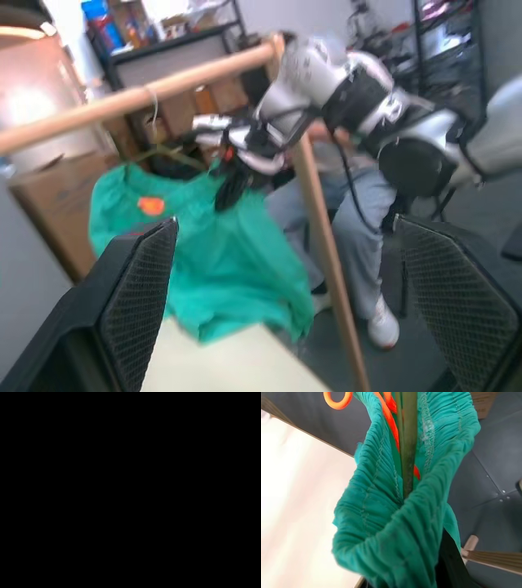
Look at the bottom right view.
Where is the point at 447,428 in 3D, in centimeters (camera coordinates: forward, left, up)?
(10.1, -3.6, 3.9)

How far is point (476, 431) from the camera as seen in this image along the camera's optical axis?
9.1 cm

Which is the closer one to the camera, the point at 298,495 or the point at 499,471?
the point at 298,495

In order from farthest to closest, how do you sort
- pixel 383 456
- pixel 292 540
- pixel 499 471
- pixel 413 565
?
pixel 499 471, pixel 292 540, pixel 383 456, pixel 413 565

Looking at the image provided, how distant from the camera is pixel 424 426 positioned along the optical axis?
0.106 meters

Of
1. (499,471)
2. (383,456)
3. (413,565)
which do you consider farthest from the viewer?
(499,471)

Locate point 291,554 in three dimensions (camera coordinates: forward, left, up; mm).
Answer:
(266, 164, -108)

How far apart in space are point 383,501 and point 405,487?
0.017m

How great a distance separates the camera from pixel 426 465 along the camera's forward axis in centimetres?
9.7

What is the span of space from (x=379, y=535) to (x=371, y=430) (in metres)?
0.059

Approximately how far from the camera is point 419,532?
0.215 feet

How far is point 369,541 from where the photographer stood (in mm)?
66

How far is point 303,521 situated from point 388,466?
25.3cm

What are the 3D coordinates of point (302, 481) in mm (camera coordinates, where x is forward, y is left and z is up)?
(313, 170, 16)

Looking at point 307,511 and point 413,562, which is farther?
point 307,511

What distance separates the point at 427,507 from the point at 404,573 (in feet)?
0.091

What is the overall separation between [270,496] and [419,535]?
13.88 inches

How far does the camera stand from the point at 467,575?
6.1cm

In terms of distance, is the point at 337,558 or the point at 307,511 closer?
the point at 337,558

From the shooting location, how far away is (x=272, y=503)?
0.309 m

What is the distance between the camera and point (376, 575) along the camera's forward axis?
0.200ft

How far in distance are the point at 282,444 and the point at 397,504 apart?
38.4 centimetres

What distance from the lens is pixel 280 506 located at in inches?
11.92
